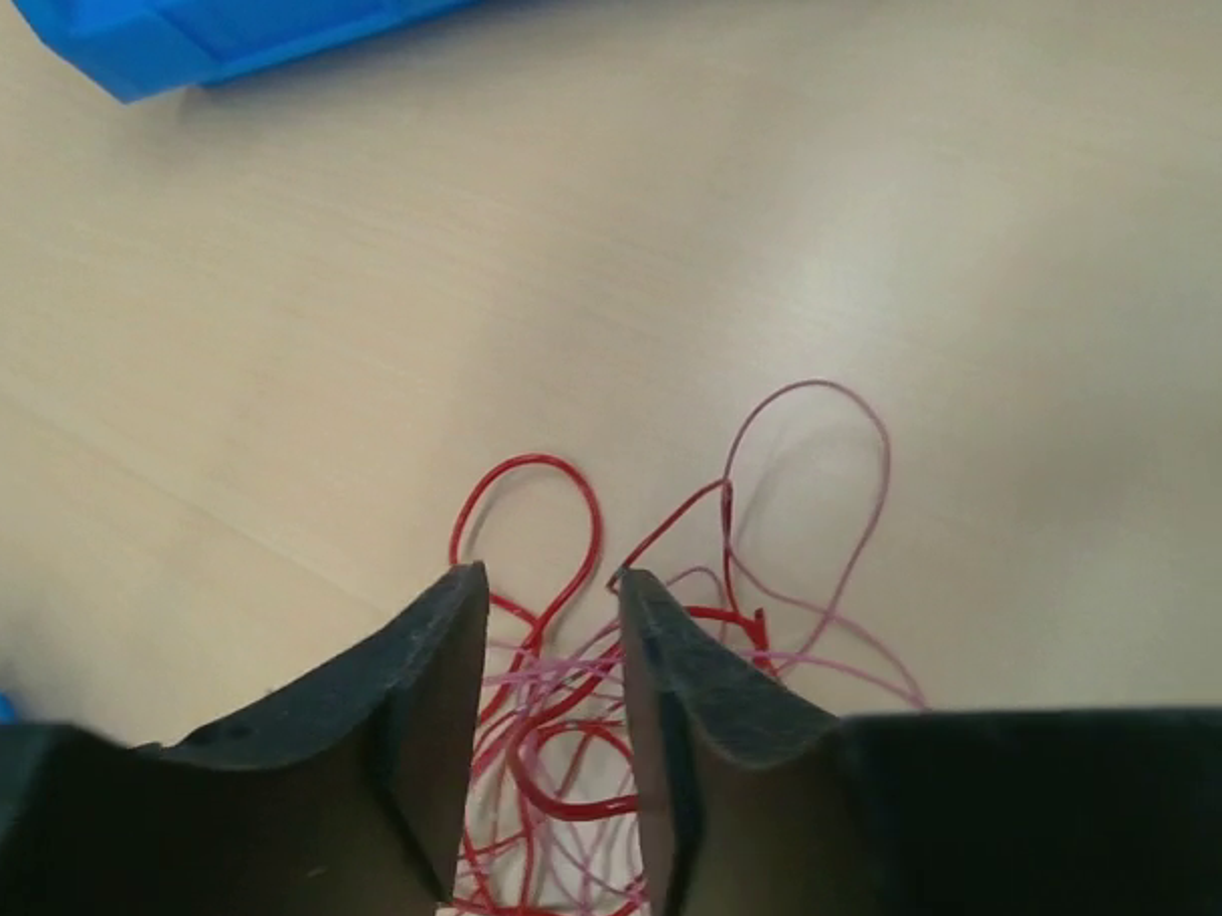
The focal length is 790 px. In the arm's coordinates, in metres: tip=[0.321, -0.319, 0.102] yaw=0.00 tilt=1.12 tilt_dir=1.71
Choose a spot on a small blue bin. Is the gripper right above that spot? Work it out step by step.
Small blue bin: at (141, 49)
Going straight down, the gripper lands at: (644, 608)
Error right in the image ≈ -0.151 m
Error up in the image ≈ 0.180 m
Image right, in the arm's axes = (cos(yaw), sin(yaw)) = (cos(0.00), sin(0.00)) = (1.000, 0.000)
Image up, in the arm's axes = (-sin(yaw), cos(yaw)) = (0.000, 1.000)
Move = error right × image right + error up × image up = -0.151 × (1.000, 0.000) + 0.180 × (0.000, 1.000) = (-0.151, 0.180) m
New position = tip + move = (0.321, -0.319) + (-0.151, 0.180) = (0.170, -0.139) m
Distance to move = √((-0.151)² + 0.180²) = 0.235 m
Lined up (within 0.02 m)? 0.235 ≥ 0.02, so no
